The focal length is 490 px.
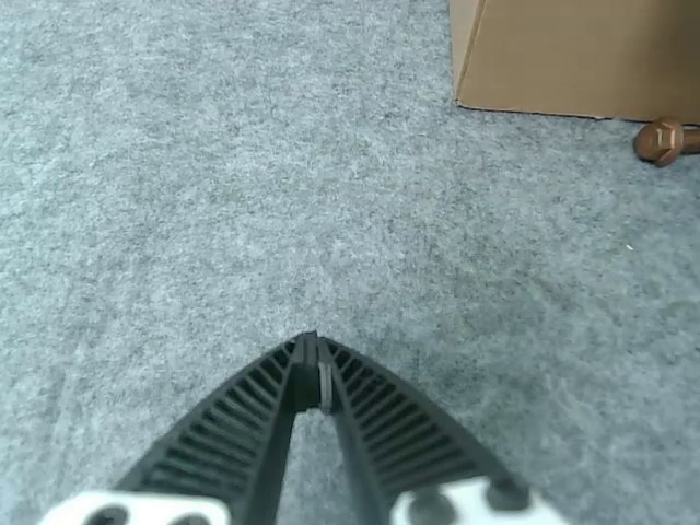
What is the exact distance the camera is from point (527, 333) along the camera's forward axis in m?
0.183

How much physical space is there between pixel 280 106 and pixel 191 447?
183 millimetres

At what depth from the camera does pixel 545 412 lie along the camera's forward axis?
169mm

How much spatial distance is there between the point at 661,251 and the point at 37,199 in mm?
258

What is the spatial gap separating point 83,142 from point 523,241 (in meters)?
0.197

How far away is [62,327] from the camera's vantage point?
0.181m

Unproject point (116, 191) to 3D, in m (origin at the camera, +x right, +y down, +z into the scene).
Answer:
(-0.098, -0.030, 0.210)

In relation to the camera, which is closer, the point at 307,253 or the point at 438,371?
the point at 438,371

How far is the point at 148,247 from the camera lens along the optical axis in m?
0.198

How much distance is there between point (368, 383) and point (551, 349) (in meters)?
0.100

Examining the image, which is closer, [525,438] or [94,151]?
[525,438]

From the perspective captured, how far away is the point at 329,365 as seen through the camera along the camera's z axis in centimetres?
11.6

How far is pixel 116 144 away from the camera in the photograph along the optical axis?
223 mm

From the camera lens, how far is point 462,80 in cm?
22.4

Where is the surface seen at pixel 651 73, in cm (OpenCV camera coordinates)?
(12.9, -8.1, 21.1)

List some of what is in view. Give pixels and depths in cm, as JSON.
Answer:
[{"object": "bolt", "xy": [662, 141], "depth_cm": 21.1}]

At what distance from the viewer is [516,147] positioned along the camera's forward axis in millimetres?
226

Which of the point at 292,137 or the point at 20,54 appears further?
the point at 20,54
